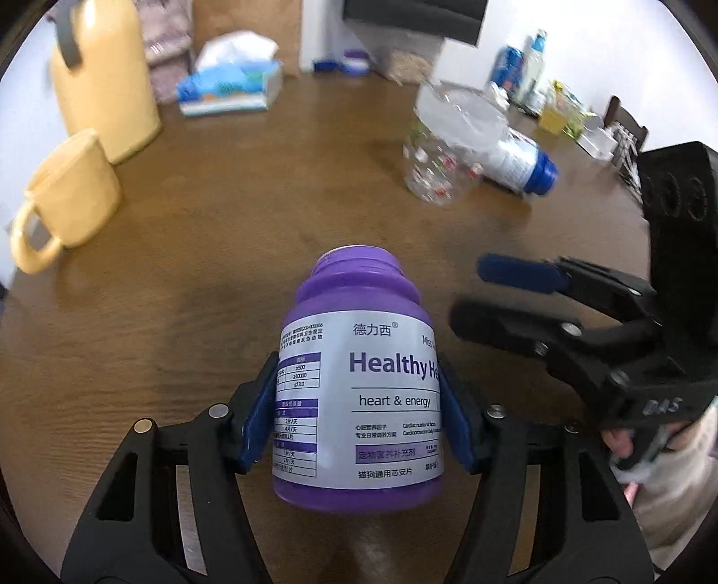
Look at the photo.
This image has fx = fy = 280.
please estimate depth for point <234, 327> 5.7in.
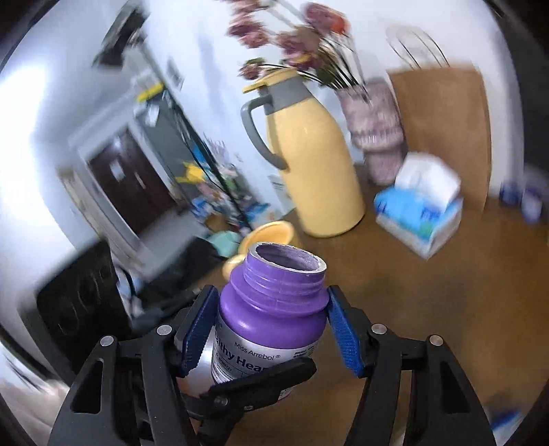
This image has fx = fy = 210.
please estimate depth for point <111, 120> 104.3in.
